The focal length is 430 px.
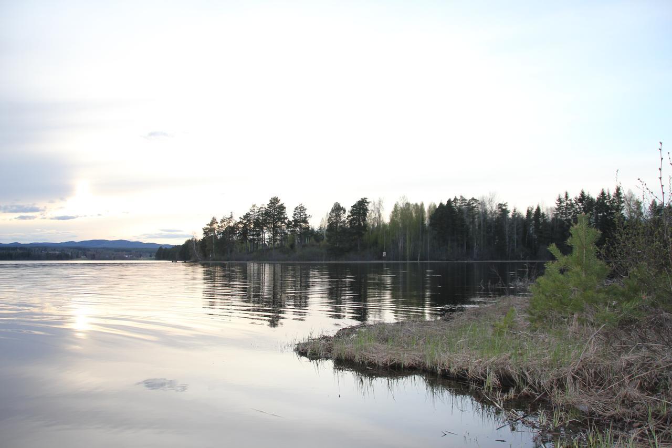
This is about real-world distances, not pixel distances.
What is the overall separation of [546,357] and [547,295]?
132 inches

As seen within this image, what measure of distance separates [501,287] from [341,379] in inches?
1100

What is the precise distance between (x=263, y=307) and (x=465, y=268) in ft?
172

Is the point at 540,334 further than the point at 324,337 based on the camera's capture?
No

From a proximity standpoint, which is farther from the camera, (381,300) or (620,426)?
(381,300)

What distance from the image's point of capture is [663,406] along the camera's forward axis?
5.98m

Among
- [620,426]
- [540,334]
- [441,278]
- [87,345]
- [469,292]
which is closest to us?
[620,426]

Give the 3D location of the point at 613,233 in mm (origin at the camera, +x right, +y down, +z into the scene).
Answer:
(6384, 230, 9883)

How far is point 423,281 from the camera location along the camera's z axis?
3944cm

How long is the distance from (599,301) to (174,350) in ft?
35.6

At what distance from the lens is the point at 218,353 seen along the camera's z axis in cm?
1159

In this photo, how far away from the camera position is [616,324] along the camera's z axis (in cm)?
768

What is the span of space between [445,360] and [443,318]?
8.15 m

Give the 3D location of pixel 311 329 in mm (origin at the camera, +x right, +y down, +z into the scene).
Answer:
(-898, 3798, 15461)

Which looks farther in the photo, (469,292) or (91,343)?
(469,292)

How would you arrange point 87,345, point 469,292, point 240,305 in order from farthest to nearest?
point 469,292 → point 240,305 → point 87,345

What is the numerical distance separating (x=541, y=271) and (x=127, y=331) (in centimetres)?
4704

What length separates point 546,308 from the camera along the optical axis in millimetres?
11070

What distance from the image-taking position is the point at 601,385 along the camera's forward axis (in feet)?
23.2

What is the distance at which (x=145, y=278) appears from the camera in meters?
44.3

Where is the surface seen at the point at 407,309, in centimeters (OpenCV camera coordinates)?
(344, 411, 2078)

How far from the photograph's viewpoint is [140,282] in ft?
127

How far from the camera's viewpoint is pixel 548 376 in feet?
25.2
